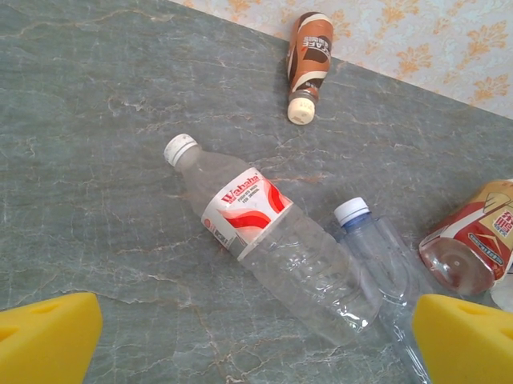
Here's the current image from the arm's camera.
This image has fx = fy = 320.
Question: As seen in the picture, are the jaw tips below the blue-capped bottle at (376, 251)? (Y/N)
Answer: Y.

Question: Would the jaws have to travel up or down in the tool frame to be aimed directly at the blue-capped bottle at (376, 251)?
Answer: It's down.

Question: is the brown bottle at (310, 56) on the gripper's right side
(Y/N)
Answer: Y

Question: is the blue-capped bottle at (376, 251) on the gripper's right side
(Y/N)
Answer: Y

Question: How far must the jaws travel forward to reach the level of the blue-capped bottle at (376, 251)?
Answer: 20.1 cm more.

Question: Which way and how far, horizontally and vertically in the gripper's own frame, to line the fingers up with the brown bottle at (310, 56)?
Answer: The gripper should go 6.6 cm right and 5.5 cm up.

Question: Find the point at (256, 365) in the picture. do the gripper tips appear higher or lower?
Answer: In the picture, the gripper tips appear higher than the point at (256, 365).

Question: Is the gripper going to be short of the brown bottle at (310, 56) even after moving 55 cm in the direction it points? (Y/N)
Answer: N

